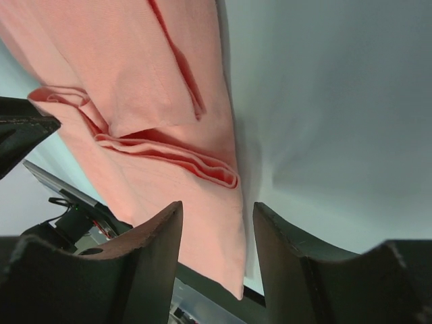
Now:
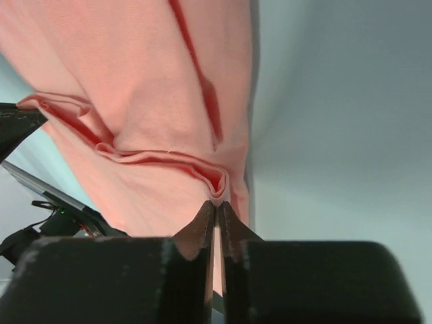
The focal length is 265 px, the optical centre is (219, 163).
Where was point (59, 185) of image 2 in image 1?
[72, 181]
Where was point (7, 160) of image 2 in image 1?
[27, 159]
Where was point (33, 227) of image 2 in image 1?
[49, 222]
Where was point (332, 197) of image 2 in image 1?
[319, 173]
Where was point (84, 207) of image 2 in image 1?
[96, 203]
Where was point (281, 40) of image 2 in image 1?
out of view
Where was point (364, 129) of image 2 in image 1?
[340, 88]
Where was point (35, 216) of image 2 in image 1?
[54, 213]
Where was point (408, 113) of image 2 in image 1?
[382, 63]
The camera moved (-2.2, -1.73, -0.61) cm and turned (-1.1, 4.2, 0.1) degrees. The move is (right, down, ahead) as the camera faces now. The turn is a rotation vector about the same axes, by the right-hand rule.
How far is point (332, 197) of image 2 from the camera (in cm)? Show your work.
In image 1: (319, 173)
Lens distortion: small
With the camera's turn undone = (319, 173) rotated by (1.1, -4.2, -0.1) degrees = (297, 168)
Disparity in x = 297 - 332 = -35 px
Pixels from centre = 297 - 219 = 78 px
Depth = (focal length · move right - pixels from centre · move ahead) / disparity = (265 · (-2.2) - 78 · (-0.61)) / (-35) = (-583 - (-47.58)) / (-35) = -535.42 / (-35) = 15.3 cm
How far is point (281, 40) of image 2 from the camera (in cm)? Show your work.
In image 1: out of view, so can't triangulate
Estimated depth ≈ 10.5 cm
